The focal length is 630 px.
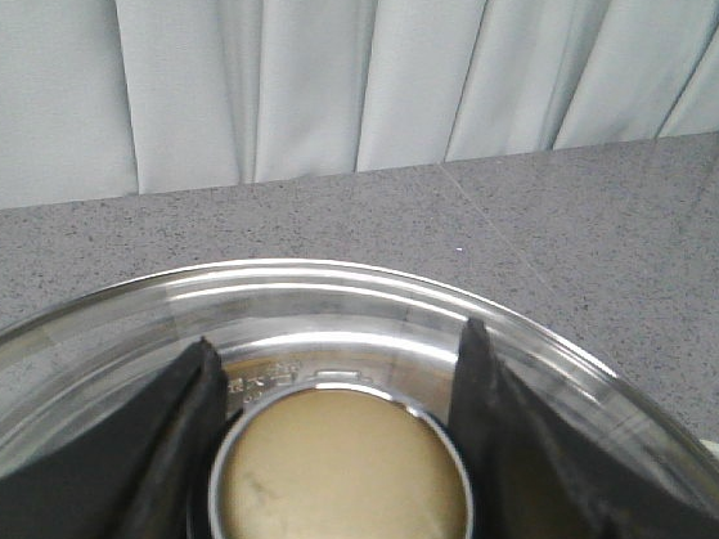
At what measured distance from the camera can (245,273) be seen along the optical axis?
177mm

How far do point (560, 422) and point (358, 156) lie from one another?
494 mm

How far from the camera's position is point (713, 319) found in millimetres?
469

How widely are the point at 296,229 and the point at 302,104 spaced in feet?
0.34

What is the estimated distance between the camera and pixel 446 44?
51.8 centimetres

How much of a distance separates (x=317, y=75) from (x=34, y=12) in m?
0.20

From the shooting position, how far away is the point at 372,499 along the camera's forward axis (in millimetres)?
92

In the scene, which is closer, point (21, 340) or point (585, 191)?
point (21, 340)

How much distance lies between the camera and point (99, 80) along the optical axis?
0.43 meters

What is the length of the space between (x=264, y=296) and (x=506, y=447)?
0.319ft

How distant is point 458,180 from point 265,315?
429 millimetres

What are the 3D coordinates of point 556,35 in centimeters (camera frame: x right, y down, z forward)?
(17.5, -20.9, 56.2)

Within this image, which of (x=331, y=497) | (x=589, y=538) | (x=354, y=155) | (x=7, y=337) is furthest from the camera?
(x=354, y=155)

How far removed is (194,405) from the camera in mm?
97

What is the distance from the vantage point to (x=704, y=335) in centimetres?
45.4

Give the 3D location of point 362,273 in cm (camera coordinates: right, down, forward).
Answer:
(0.1, 0.1, 18.3)

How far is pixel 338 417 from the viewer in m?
0.10

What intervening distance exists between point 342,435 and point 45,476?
0.04m

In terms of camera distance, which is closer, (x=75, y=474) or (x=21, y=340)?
(x=75, y=474)

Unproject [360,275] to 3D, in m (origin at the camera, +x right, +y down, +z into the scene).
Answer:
(0.000, 0.002, 0.183)

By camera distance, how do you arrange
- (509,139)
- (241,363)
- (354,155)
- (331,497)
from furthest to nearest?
(509,139)
(354,155)
(241,363)
(331,497)

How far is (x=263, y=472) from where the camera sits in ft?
0.31

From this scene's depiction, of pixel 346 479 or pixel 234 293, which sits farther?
pixel 234 293
